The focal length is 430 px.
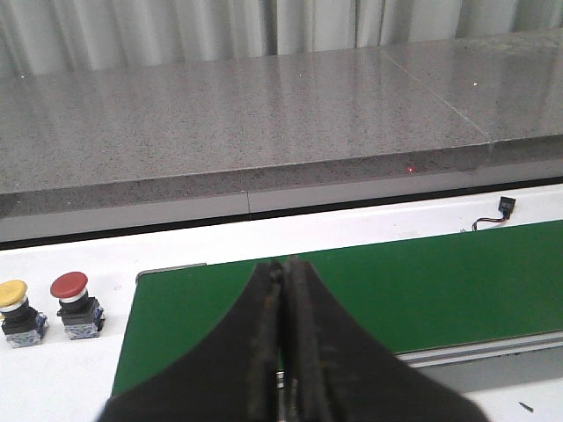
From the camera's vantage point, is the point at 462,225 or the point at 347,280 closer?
the point at 347,280

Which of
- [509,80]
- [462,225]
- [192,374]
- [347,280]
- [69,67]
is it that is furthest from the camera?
[69,67]

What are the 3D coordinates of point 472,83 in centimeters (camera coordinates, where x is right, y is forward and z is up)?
(39.1, 89.1, 22.1)

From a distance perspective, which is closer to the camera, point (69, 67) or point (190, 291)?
point (190, 291)

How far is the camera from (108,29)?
1.126 metres

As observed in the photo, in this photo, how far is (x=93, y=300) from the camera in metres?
0.499

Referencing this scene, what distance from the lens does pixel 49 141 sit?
0.760 meters

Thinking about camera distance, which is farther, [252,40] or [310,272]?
[252,40]

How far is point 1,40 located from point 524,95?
1229 millimetres

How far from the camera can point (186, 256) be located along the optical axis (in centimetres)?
61.8

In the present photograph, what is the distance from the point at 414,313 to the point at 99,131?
2.054ft

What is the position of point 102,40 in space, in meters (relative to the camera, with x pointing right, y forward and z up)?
(-0.467, 1.130, 0.392)

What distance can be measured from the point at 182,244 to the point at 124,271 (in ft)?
0.286

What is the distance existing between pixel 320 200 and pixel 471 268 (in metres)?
0.275

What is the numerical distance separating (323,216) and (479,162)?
0.837ft

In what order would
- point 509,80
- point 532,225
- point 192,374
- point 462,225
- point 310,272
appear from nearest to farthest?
point 192,374
point 310,272
point 532,225
point 462,225
point 509,80

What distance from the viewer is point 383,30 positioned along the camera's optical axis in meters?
1.214

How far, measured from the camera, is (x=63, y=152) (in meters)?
0.713

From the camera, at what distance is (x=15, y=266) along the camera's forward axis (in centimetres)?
62.2

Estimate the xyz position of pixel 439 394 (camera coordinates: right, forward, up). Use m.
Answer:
(0.022, 0.062, -0.029)

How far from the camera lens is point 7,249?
26.08 inches

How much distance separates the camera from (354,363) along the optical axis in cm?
7.0

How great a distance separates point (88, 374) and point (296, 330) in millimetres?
457
